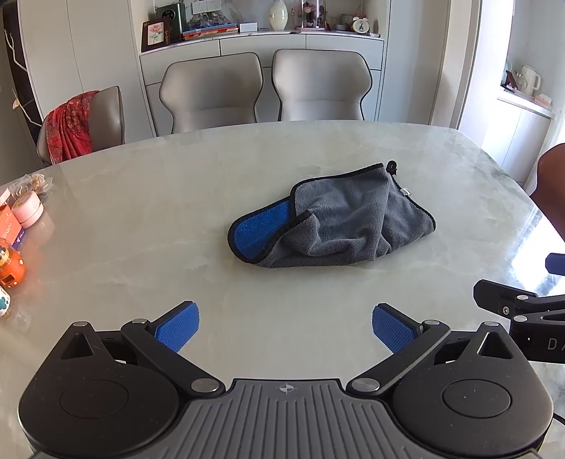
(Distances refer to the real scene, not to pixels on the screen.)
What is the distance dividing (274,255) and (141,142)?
55.6 centimetres

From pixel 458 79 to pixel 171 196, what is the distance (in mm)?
1489

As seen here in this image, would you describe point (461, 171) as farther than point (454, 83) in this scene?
No

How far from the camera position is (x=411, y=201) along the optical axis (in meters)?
0.423

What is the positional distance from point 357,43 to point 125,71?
3.894ft

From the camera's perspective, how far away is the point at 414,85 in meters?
1.267

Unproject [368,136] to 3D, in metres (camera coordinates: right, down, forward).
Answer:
(0.210, -0.230, 0.620)

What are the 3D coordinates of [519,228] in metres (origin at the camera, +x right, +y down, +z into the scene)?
(0.470, -0.009, 0.387)

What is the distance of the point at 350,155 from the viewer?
1.798ft

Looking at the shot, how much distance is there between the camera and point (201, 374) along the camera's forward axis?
6.4 centimetres

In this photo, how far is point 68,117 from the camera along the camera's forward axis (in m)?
0.782

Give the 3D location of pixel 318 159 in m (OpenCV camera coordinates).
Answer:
(0.072, -0.141, 0.535)

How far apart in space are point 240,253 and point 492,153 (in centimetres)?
200.7

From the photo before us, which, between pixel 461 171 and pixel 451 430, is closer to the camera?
pixel 451 430

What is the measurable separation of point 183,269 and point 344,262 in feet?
0.691

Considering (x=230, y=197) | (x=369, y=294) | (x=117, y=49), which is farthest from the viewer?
(x=117, y=49)

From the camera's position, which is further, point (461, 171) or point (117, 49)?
point (117, 49)

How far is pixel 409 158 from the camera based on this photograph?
1.791 feet

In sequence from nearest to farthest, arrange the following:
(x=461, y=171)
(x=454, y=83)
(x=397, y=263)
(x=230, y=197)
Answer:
(x=397, y=263) → (x=230, y=197) → (x=461, y=171) → (x=454, y=83)

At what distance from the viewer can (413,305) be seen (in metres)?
0.298

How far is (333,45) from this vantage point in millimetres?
1118

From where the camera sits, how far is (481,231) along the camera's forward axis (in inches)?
15.10

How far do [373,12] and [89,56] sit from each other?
153.2cm
